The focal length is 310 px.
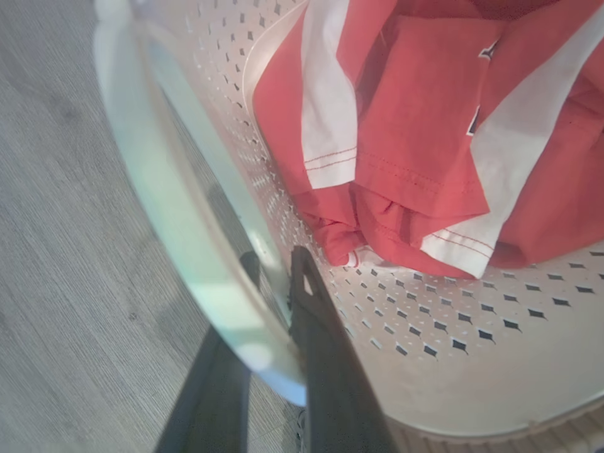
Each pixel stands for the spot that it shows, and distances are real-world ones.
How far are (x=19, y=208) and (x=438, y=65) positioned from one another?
456 millimetres

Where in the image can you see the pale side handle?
(168, 189)

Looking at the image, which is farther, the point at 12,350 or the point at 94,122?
the point at 12,350

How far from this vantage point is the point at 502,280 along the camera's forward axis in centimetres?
17.4

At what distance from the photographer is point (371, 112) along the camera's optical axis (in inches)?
6.15

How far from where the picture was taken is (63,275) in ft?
1.19

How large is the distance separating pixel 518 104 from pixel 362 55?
7.3 centimetres

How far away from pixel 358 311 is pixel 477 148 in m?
0.10

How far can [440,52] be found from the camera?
140 millimetres

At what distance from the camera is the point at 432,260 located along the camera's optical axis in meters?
0.17

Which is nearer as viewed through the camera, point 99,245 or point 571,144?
point 571,144

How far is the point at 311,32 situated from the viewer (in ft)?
0.49

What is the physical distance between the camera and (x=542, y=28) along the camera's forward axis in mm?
124

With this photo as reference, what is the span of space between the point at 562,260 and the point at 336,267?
123mm

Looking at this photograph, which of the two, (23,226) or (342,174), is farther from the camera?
(23,226)

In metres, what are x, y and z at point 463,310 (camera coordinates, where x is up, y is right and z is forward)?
(-0.044, 0.084, 0.164)

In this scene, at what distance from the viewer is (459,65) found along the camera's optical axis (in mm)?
138

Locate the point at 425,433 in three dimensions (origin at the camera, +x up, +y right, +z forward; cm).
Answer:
(-6.9, 4.1, 10.5)
